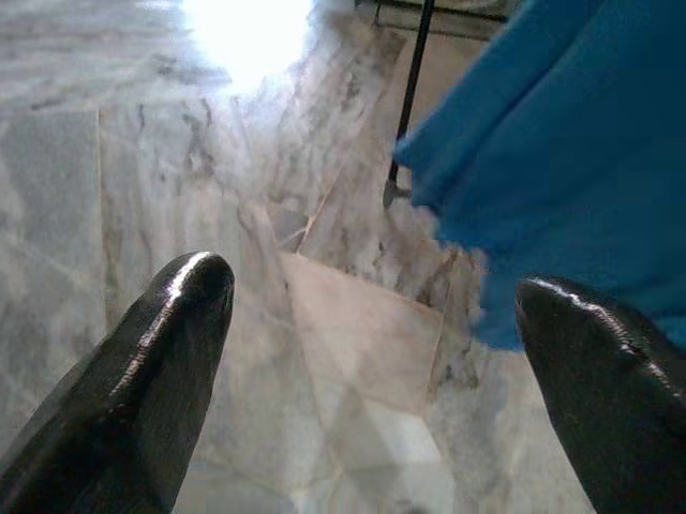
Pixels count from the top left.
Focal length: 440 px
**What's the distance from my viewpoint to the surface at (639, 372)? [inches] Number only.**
2.5

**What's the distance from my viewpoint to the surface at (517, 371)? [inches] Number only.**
32.0

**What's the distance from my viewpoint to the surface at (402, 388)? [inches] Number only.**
29.6

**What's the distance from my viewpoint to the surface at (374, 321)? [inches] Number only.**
31.9

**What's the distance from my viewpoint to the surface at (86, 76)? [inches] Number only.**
39.2

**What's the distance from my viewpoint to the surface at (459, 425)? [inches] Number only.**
29.1

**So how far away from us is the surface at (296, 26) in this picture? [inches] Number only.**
49.6

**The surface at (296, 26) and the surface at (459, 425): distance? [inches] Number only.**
45.0

